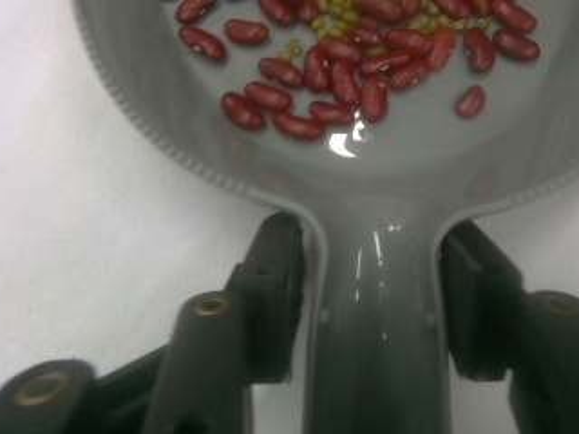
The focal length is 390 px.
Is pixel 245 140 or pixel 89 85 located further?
pixel 89 85

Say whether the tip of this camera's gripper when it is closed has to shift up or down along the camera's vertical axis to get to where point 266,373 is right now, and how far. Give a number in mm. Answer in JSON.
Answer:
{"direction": "down", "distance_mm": 20}

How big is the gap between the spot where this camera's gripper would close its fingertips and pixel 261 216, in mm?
31

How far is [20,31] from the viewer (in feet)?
0.482

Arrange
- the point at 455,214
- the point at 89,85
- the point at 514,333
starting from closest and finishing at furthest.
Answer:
the point at 514,333
the point at 455,214
the point at 89,85

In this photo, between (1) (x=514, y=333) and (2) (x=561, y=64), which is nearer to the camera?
(1) (x=514, y=333)

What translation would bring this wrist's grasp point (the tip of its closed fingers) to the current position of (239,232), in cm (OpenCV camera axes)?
(-3.5, -0.3, 1.2)

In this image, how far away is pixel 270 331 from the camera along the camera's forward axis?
2.77 inches

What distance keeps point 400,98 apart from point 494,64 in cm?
3.1

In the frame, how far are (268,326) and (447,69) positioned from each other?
8.9cm

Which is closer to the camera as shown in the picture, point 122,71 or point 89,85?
point 122,71

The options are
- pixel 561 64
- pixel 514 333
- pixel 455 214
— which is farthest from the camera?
pixel 561 64

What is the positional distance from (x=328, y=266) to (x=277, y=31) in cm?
7.8

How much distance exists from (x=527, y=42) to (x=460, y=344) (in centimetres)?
9.1

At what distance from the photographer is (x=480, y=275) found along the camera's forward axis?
68 mm

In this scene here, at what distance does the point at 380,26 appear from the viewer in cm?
11.6

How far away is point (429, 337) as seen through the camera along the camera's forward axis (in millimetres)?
72

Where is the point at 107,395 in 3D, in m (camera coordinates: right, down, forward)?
(-0.025, 0.025, 0.057)

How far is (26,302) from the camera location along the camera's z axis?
12.6cm

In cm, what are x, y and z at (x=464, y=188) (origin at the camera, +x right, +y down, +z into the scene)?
(4.3, -0.7, 9.2)

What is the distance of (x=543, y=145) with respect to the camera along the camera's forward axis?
0.299 ft

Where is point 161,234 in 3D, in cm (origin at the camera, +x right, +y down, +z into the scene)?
(-3.9, 0.5, 12.6)

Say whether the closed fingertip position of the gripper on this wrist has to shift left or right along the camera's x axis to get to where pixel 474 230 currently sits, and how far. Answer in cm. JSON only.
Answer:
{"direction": "right", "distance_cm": 2.1}

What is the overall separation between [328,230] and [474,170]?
43 millimetres

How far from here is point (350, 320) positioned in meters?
0.075

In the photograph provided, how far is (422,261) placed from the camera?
0.259 feet

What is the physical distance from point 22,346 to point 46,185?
50 millimetres
